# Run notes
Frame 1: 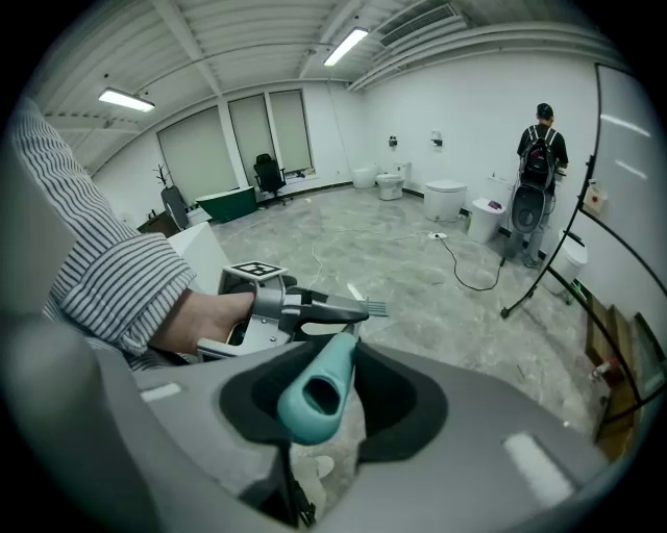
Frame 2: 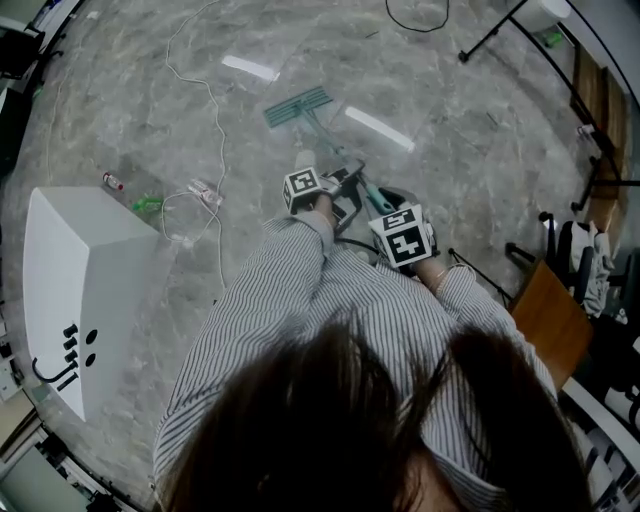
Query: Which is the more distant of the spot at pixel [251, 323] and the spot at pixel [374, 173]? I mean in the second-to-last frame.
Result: spot at pixel [374, 173]
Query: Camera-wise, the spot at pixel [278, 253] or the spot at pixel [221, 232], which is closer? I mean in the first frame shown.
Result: spot at pixel [278, 253]
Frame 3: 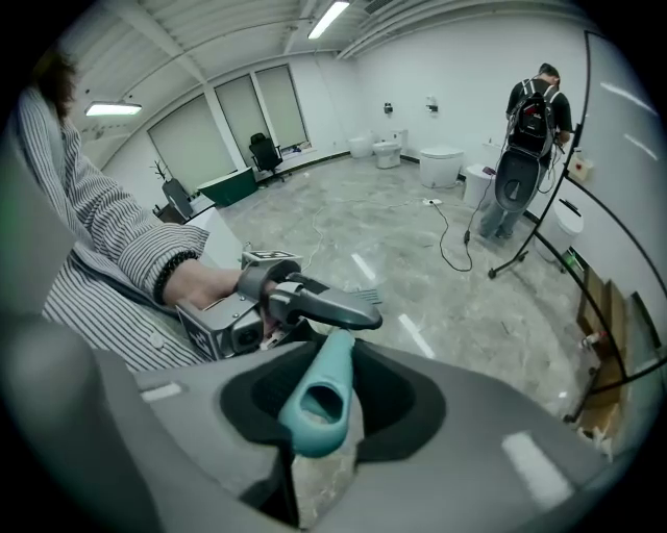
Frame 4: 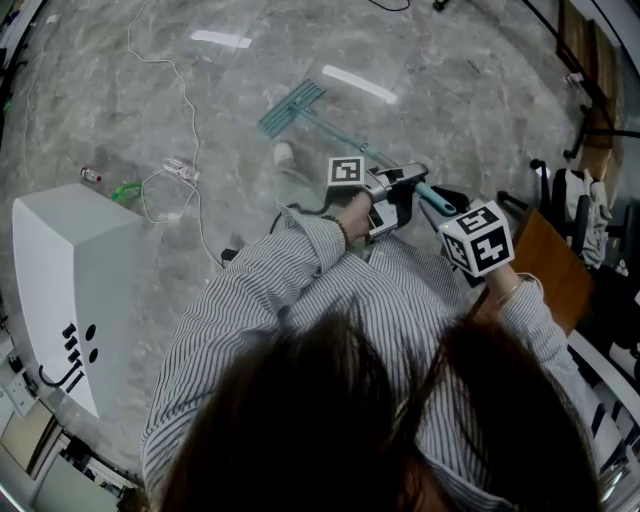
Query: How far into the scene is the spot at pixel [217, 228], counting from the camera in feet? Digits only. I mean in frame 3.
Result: 4.2
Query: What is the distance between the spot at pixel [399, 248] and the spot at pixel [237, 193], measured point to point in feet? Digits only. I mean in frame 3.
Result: 11.1
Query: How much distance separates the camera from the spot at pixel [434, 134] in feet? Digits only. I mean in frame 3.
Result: 6.4
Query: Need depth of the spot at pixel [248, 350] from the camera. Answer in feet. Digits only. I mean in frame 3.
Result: 0.4
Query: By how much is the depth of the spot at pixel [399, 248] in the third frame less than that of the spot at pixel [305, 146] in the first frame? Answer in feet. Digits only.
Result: 6.6
